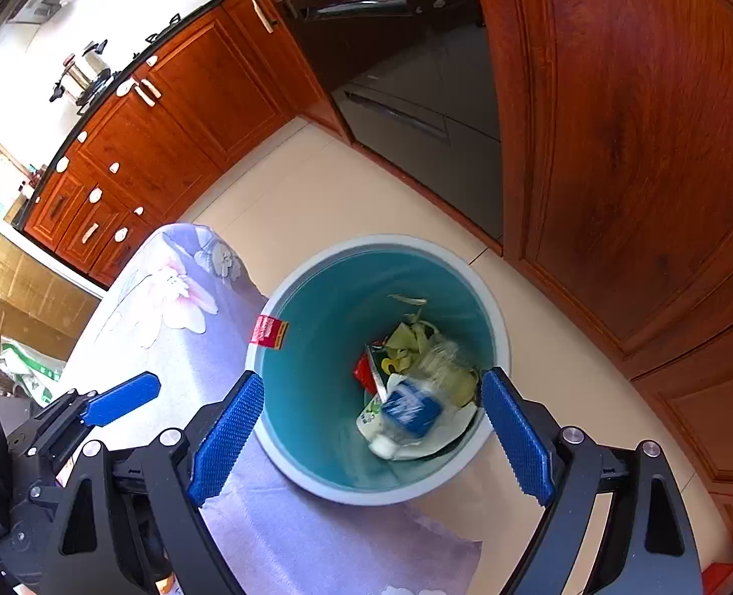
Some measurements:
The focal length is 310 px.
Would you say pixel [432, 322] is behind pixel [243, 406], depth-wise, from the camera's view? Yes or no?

Yes.

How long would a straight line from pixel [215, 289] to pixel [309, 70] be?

0.653 m.

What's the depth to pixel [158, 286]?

0.315 m.

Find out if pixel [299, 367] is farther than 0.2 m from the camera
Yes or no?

Yes.

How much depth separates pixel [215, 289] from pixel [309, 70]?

0.247 m.

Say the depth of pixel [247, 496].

0.182 m.

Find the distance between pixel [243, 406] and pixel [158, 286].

0.305 m.

